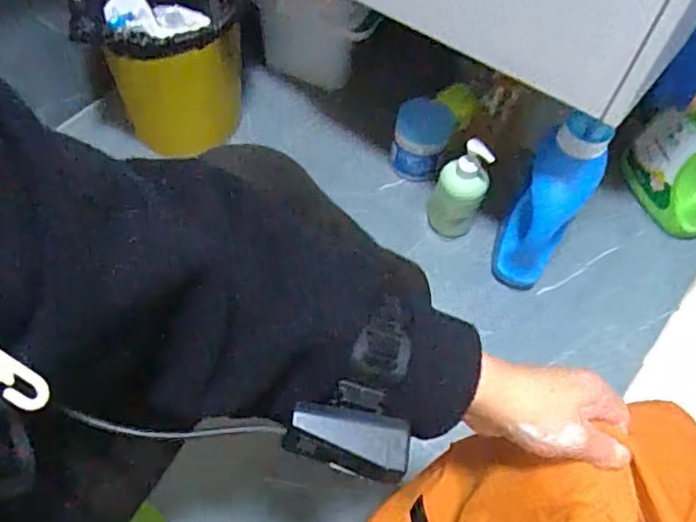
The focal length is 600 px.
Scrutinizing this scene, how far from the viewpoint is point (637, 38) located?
1104 mm

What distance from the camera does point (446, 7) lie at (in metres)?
1.10

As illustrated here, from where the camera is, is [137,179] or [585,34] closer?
[137,179]

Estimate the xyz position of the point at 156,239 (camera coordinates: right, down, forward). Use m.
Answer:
(-0.125, -0.014, 0.378)

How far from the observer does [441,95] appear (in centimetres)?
100.2

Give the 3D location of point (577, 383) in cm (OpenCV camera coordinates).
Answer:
(14.8, 8.0, 41.1)

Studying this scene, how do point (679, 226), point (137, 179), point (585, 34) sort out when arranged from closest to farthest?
point (137, 179)
point (679, 226)
point (585, 34)

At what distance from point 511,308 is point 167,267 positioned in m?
0.70

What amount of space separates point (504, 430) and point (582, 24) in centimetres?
92.9

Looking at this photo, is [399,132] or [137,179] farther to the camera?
[399,132]

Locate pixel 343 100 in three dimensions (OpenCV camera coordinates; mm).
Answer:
(-14, -307, 1151)

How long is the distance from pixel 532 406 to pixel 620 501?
0.309 ft

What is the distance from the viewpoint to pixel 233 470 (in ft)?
2.40

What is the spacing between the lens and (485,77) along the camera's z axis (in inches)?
37.46

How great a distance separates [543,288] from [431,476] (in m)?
0.52

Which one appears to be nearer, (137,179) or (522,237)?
(137,179)

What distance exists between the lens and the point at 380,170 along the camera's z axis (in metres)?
1.04

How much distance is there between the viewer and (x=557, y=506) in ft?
1.39

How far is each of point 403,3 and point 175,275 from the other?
84.5cm

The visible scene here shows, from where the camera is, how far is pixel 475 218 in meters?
0.95

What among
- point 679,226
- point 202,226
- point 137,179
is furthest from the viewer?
point 679,226

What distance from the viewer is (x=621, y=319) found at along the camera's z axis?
0.93 meters

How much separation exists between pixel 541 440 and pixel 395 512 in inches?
7.03
